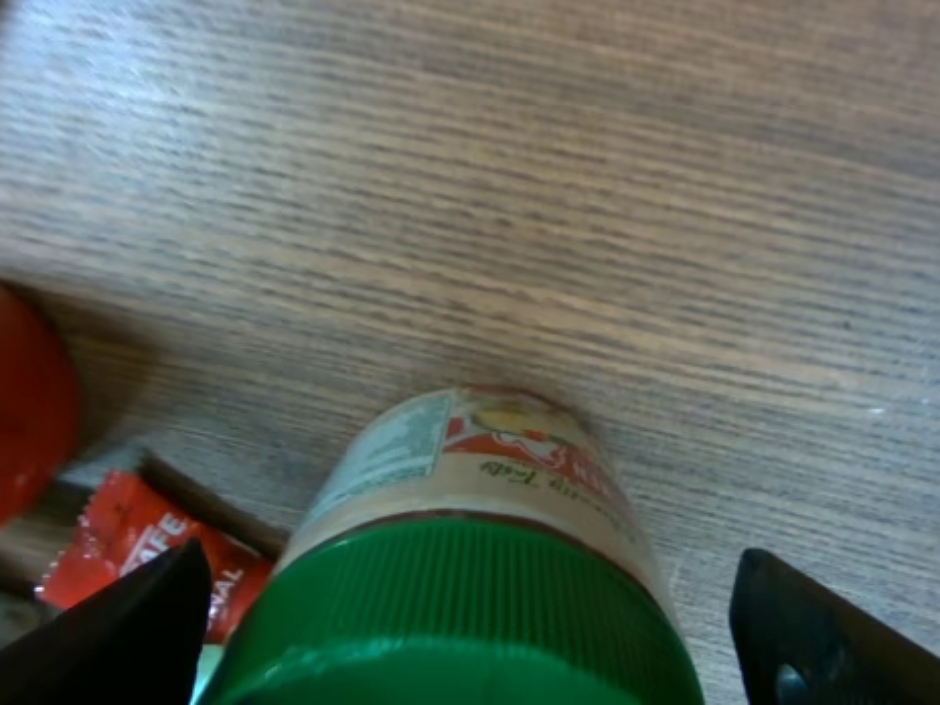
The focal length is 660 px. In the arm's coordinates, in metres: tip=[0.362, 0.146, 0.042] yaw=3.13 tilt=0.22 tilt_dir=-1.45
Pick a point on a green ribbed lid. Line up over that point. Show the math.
Green ribbed lid: at (458, 624)
Going straight down, the gripper lands at: (477, 448)
Gap right in the picture ≈ 0.000 m
Gap up in the picture ≈ 0.013 m, after correcting for the viewing angle (in raw pixels, the point is below the landing spot)
Picture right, in the arm's axes = (cos(yaw), sin(yaw)) = (cos(3.13), sin(3.13)) = (-1.000, 0.012)
Picture up, in the arm's axes = (-sin(yaw), cos(yaw)) = (-0.012, -1.000)
Move = gap right * picture right + gap up * picture up = 0.000 * (-1.000, 0.012) + 0.013 * (-0.012, -1.000) = (0.000, -0.013) m
Goal = tip + move = (0.362, 0.146) + (0.000, -0.013) = (0.362, 0.133) m
Distance to move = sqrt(0.000^2 + (-0.013)^2) = 0.013 m
Lined up before the move (within 0.02 m)? 0.013 < 0.02, so yes
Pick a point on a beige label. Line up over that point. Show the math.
Beige label: at (477, 462)
Going straight down, the gripper lands at: (477, 448)
Gap right in the picture ≈ 0.001 m
Gap up in the picture ≈ 0.016 m, after correcting for the viewing angle (in raw pixels, the point is below the landing spot)
Picture right, in the arm's axes = (cos(yaw), sin(yaw)) = (cos(3.13), sin(3.13)) = (-1.000, 0.012)
Picture up, in the arm's axes = (-sin(yaw), cos(yaw)) = (-0.012, -1.000)
Move = gap right * picture right + gap up * picture up = 0.001 * (-1.000, 0.012) + 0.016 * (-0.012, -1.000) = (-0.001, -0.016) m
Goal = tip + move = (0.362, 0.146) + (-0.001, -0.016) = (0.361, 0.130) m
Distance to move = sqrt((-0.001)^2 + (-0.016)^2) = 0.016 m
Lined up before the move (within 0.02 m)? 0.016 < 0.02, so yes
